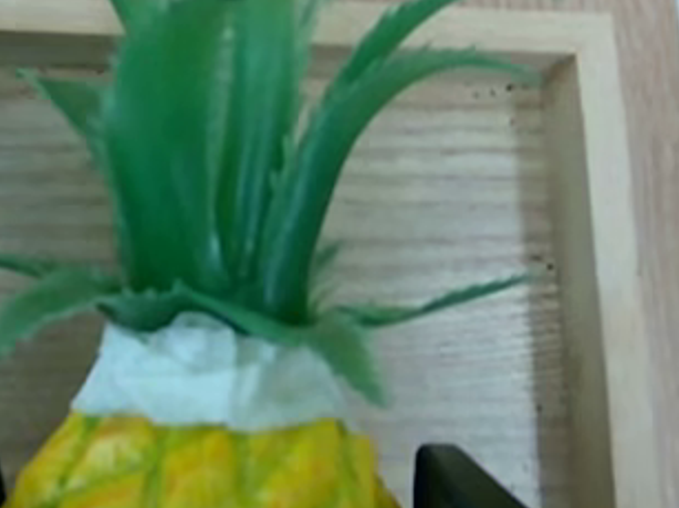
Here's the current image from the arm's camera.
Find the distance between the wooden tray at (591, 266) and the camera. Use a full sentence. Measured from the camera, the wooden tray at (591, 266) is 0.145 m away.
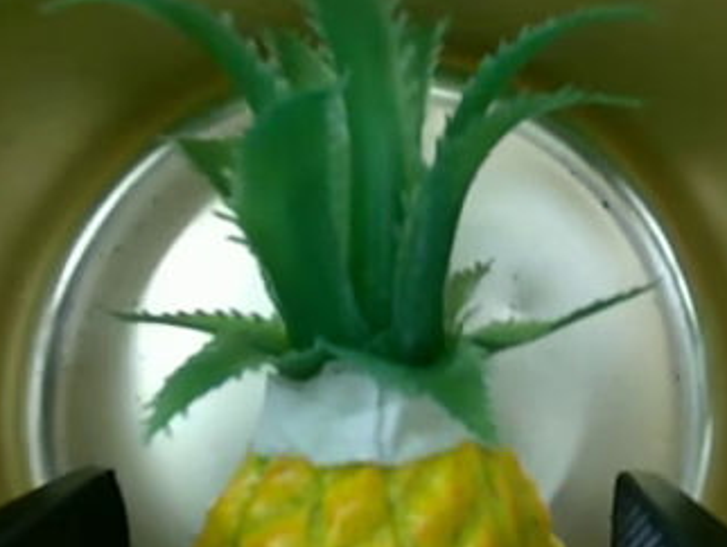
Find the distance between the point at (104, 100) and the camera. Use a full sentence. Measured from the camera, the point at (104, 100) is 0.146 m away.
